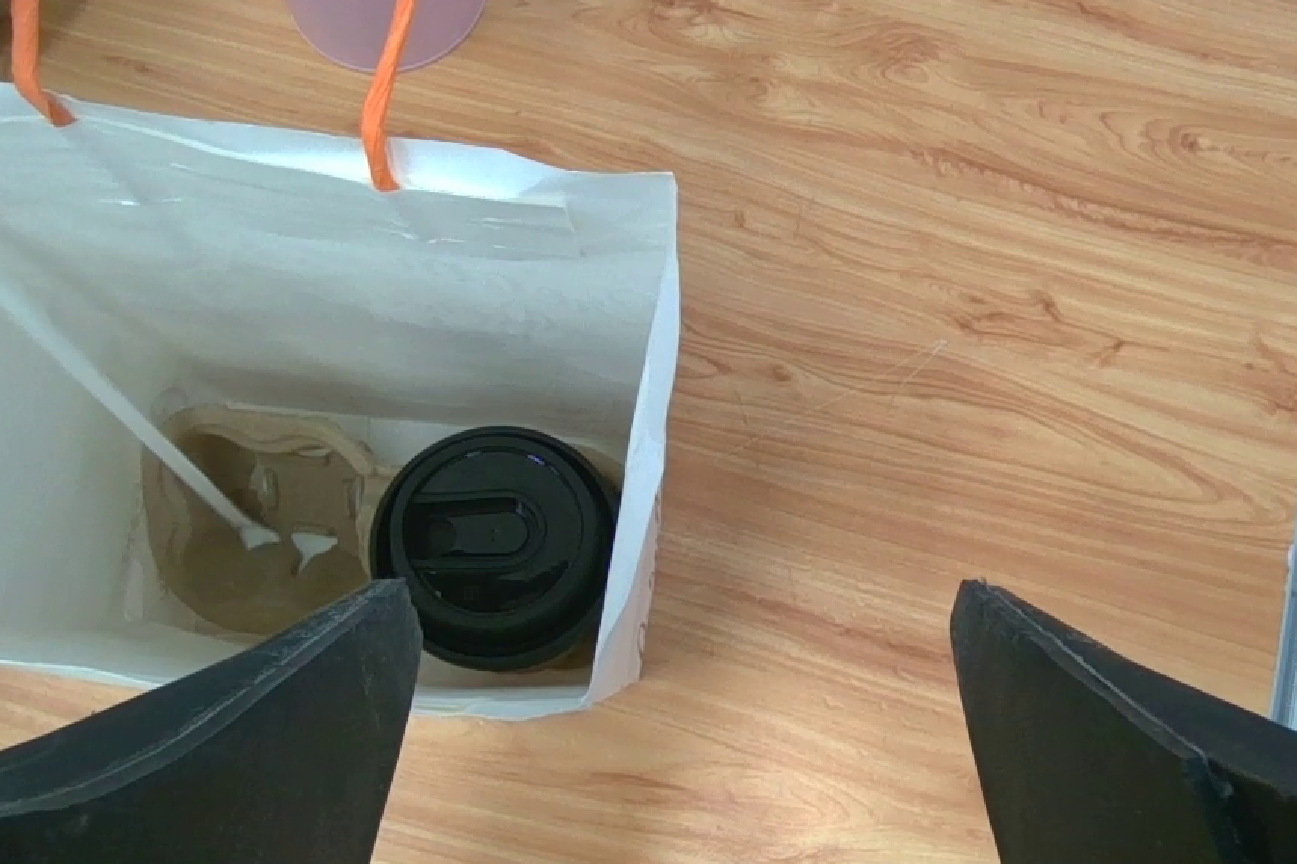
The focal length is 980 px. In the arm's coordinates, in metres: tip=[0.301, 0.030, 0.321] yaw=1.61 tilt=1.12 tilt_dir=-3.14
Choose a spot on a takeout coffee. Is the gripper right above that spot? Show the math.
Takeout coffee: at (494, 549)
Spot straight below the gripper: (657, 687)
Error right in the picture ≈ -0.057 m
Error up in the picture ≈ 0.042 m
Picture right, in the arm's axes = (cos(yaw), sin(yaw)) = (cos(1.61), sin(1.61)) = (-0.039, 0.999)
Picture up, in the arm's axes = (-sin(yaw), cos(yaw)) = (-0.999, -0.039)
Move = error right * picture right + error up * picture up = -0.057 * (-0.039, 0.999) + 0.042 * (-0.999, -0.039) = (-0.040, -0.059) m
Goal = tip + move = (0.301, 0.030) + (-0.040, -0.059) = (0.261, -0.029) m
Distance to move = sqrt((-0.040)^2 + (-0.059)^2) = 0.071 m
Lined up (within 0.02 m)? 0.071 >= 0.02, so no
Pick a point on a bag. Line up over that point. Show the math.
Bag: at (187, 249)
Spot straight below the gripper: (657, 687)
Error right in the picture ≈ -0.139 m
Error up in the picture ≈ 0.118 m
Picture right, in the arm's axes = (cos(yaw), sin(yaw)) = (cos(1.61), sin(1.61)) = (-0.039, 0.999)
Picture up, in the arm's axes = (-sin(yaw), cos(yaw)) = (-0.999, -0.039)
Move = error right * picture right + error up * picture up = -0.139 * (-0.039, 0.999) + 0.118 * (-0.999, -0.039) = (-0.112, -0.143) m
Goal = tip + move = (0.301, 0.030) + (-0.112, -0.143) = (0.189, -0.113) m
Distance to move = sqrt((-0.112)^2 + (-0.143)^2) = 0.182 m
Lined up before the move (within 0.02 m)? 0.182 >= 0.02, so no
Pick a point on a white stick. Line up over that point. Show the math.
White stick: at (136, 423)
Spot straight below the gripper: (657, 687)
Error right in the picture ≈ -0.203 m
Error up in the picture ≈ 0.098 m
Picture right, in the arm's axes = (cos(yaw), sin(yaw)) = (cos(1.61), sin(1.61)) = (-0.039, 0.999)
Picture up, in the arm's axes = (-sin(yaw), cos(yaw)) = (-0.999, -0.039)
Move = error right * picture right + error up * picture up = -0.203 * (-0.039, 0.999) + 0.098 * (-0.999, -0.039) = (-0.090, -0.207) m
Goal = tip + move = (0.301, 0.030) + (-0.090, -0.207) = (0.211, -0.177) m
Distance to move = sqrt((-0.090)^2 + (-0.207)^2) = 0.226 m
Lined up before the move (within 0.02 m)? 0.226 >= 0.02, so no
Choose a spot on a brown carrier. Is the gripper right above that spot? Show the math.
Brown carrier: at (240, 559)
Spot straight below the gripper: (657, 687)
Error right in the picture ≈ -0.188 m
Error up in the picture ≈ 0.056 m
Picture right, in the arm's axes = (cos(yaw), sin(yaw)) = (cos(1.61), sin(1.61)) = (-0.039, 0.999)
Picture up, in the arm's axes = (-sin(yaw), cos(yaw)) = (-0.999, -0.039)
Move = error right * picture right + error up * picture up = -0.188 * (-0.039, 0.999) + 0.056 * (-0.999, -0.039) = (-0.049, -0.190) m
Goal = tip + move = (0.301, 0.030) + (-0.049, -0.190) = (0.252, -0.160) m
Distance to move = sqrt((-0.049)^2 + (-0.190)^2) = 0.196 m
Lined up (within 0.02 m)? 0.196 >= 0.02, so no
